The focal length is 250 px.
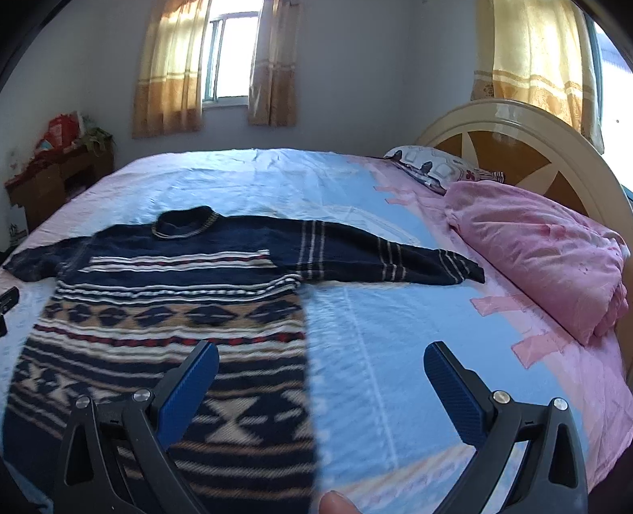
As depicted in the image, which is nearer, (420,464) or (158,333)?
(420,464)

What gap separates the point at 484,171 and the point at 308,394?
1.09 metres

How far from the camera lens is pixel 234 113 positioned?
178.3 cm

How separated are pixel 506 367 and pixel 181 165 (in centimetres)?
123.9

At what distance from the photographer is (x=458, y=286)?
0.38 m

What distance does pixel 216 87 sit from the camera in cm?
166.8

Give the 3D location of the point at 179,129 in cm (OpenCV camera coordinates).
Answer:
(-119.9, -113.9, 170.7)

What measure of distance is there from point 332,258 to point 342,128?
6.376 feet

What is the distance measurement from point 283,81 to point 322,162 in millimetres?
1225

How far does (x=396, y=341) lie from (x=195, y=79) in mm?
2351

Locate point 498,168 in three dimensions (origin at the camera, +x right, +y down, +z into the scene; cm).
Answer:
(80.0, -40.5, 81.9)

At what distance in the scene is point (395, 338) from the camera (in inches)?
10.92

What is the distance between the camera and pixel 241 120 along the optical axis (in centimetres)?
182.4

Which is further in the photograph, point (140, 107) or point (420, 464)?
point (140, 107)

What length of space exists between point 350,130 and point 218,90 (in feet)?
4.11

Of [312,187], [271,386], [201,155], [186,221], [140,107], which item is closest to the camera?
[271,386]

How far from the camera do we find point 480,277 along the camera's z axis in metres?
0.40

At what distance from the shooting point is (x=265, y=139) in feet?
6.38

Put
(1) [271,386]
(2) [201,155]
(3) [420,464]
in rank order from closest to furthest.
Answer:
(3) [420,464]
(1) [271,386]
(2) [201,155]

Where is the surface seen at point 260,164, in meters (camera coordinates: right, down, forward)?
(-0.233, -0.386, 0.962)

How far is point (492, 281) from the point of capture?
0.40m

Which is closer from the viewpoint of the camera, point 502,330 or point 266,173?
point 502,330

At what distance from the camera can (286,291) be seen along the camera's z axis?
333 mm
